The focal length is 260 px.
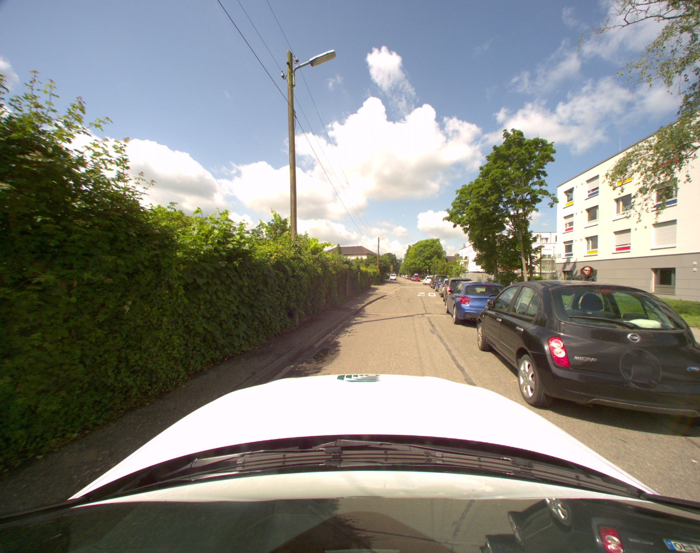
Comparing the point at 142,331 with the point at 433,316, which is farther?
the point at 433,316

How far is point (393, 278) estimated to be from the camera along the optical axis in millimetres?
70428

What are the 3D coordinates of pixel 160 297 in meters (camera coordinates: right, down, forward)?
(-2.39, 0.28, 3.23)

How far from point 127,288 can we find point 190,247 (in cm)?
82

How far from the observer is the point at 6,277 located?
6.91 ft

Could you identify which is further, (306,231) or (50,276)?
(306,231)

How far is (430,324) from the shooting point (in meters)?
8.49

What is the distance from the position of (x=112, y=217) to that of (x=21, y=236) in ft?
2.01

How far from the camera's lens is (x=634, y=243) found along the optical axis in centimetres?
2079

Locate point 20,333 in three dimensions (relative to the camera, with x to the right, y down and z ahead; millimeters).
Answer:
(-2602, 452, 2036)

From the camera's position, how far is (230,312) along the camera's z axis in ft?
14.9

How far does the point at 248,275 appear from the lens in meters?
5.13

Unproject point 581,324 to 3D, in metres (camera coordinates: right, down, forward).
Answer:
(2.48, 0.53, 2.86)

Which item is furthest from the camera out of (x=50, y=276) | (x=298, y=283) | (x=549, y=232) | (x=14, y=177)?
(x=549, y=232)

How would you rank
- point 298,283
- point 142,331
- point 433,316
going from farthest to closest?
point 433,316 → point 298,283 → point 142,331

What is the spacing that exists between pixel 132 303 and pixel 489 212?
2375cm

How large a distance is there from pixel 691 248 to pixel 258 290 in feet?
85.8

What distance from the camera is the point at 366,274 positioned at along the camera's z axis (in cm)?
2693

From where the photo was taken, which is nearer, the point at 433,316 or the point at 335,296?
the point at 433,316

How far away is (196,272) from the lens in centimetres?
386

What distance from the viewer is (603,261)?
78.2ft

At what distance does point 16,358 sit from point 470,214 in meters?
26.0

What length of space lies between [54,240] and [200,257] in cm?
188
